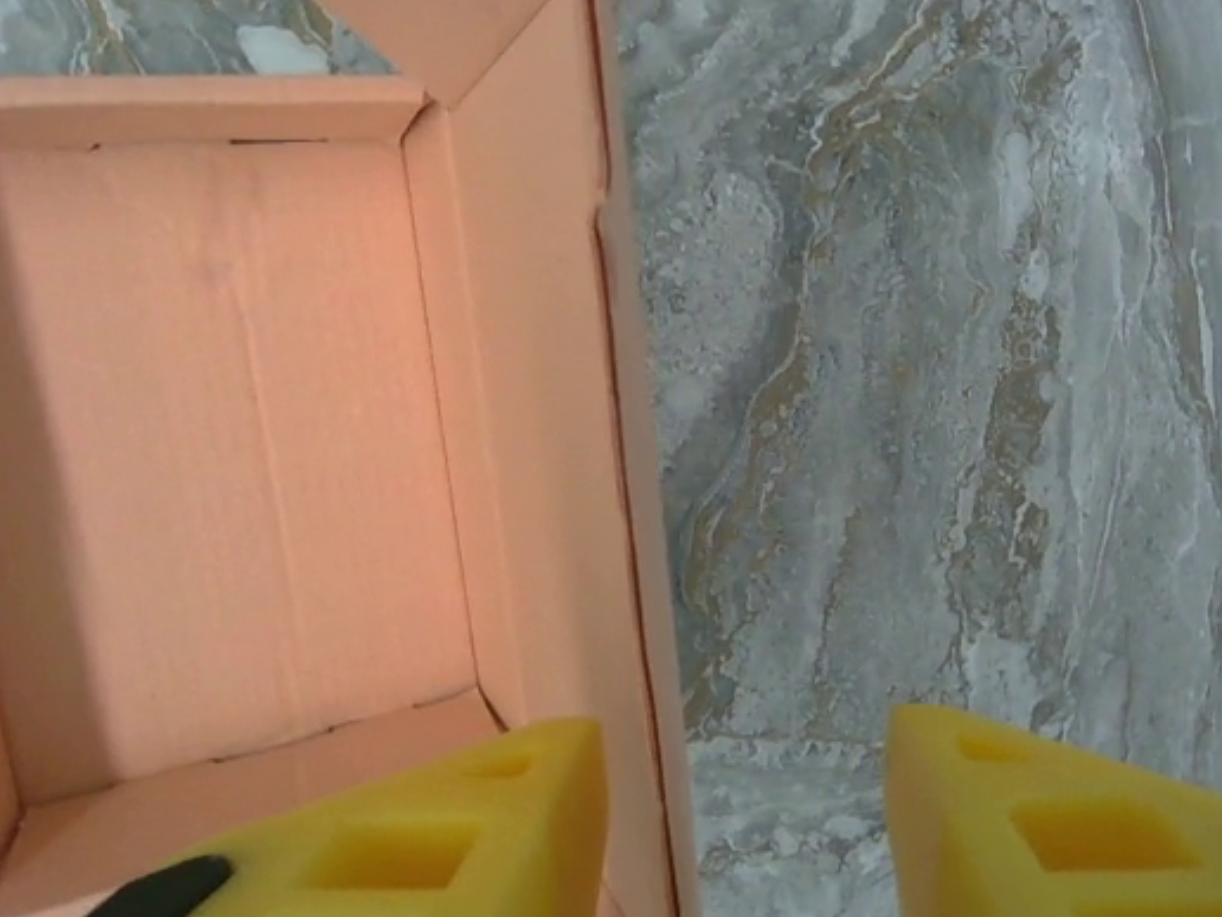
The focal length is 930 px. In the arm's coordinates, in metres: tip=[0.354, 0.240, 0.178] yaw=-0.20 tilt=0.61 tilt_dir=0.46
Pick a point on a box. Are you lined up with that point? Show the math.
Box: at (318, 520)
Spot straight below the gripper: (445, 508)
Error right in the picture ≈ -0.028 m
Error up in the picture ≈ -0.002 m
Picture right, in the arm's axes = (cos(yaw), sin(yaw)) = (cos(-0.20), sin(-0.20)) = (0.980, -0.199)
Picture up, in the arm's axes = (-sin(yaw), cos(yaw)) = (0.199, 0.980)
Move = error right · picture right + error up · picture up = -0.028 · (0.980, -0.199) + (-0.002) · (0.199, 0.980) = (-0.028, 0.004) m
New position = tip + move = (0.354, 0.240) + (-0.028, 0.004) = (0.326, 0.244) m
Length of the move = √((-0.028)² + 0.004²) = 0.028 m
Lined up (within 0.02 m)? 0.028 ≥ 0.02, so no
